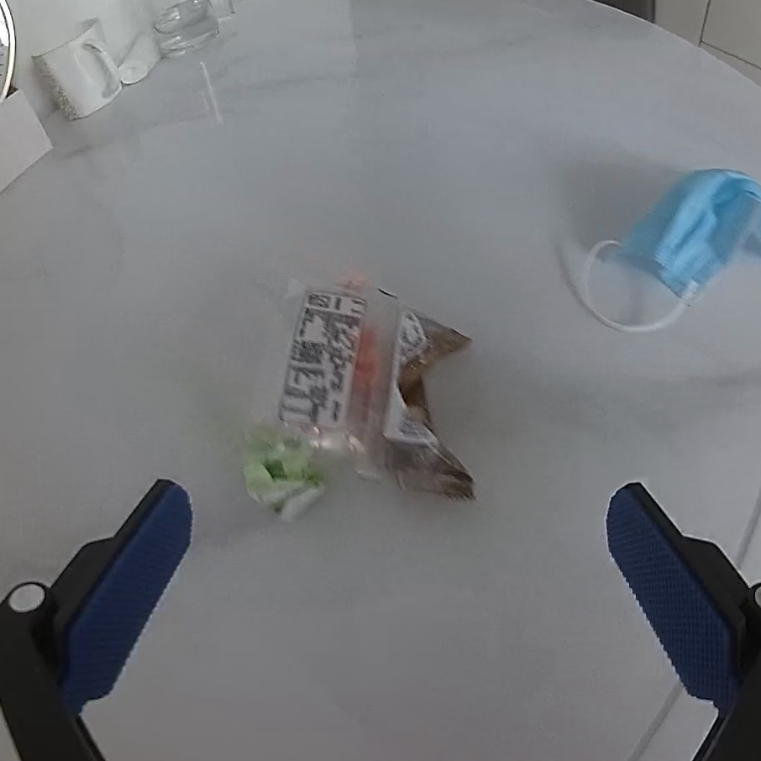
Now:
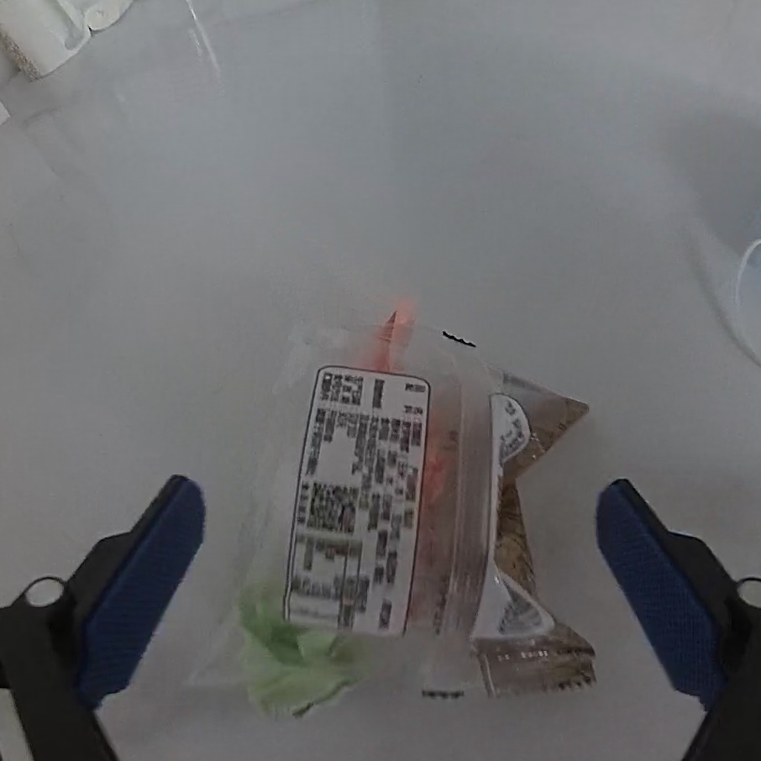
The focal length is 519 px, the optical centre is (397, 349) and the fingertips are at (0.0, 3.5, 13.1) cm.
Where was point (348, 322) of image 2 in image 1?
[320, 277]
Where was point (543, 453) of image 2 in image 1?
[438, 358]
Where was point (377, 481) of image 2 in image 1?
[335, 341]
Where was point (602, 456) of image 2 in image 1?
[481, 371]
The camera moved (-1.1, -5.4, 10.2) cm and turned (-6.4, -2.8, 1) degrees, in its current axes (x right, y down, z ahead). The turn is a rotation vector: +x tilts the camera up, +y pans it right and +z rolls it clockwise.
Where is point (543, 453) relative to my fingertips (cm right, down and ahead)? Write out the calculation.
Same point in image 1: (438, 358)
Lens distortion: small
Corrected for the turn = (438, 358) rotated by (6.4, 2.8, -1) degrees = (464, 299)
Disparity in y = 299 - 453 = -154 px
Pixels from centre = 299 - 349 = -50 px
Depth = (focal length * move down - pixels from centre * move ahead) / disparity = (519 * (-5.4) - (-50) * 10.2) / (-154) = (-2802.6 - (-510)) / (-154) = -2292.6 / (-154) = 14.9 cm
Right of the camera ≈ 4.4 cm
Down from the camera ≈ 3.1 cm
Offset = (right, down, depth) - fingertips = (4.4, 3.1, 14.9) - (0.0, 3.5, 13.1) = (4.4, -0.4, 1.8) cm
Between the fingers? no
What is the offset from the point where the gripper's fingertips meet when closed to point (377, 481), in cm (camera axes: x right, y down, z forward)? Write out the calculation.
Same point in image 1: (335, 341)
Lens distortion: small
Corrected for the turn = (335, 341) rotated by (6.4, 2.8, -1) degrees = (360, 284)
Disparity in y = 284 - 481 = -197 px
Pixels from centre = 284 - 349 = -65 px
Depth = (focal length * move down - pixels from centre * move ahead) / disparity = (519 * (-5.4) - (-65) * 10.2) / (-197) = (-2802.6 - (-663)) / (-197) = -2139.6 / (-197) = 10.9 cm
Right of the camera = (x - centre x) * depth / focal length = (377 - 397) * 10.9 / 519 = -0.4 cm
Down from the camera = (y - centre y) * depth / focal length = (481 - 349) * 10.9 / 519 = 2.8 cm
Offset = (right, down, depth) - fingertips = (-0.4, 2.8, 10.9) - (0.0, 3.5, 13.1) = (-0.4, -0.7, -2.2) cm
Between the fingers? maybe
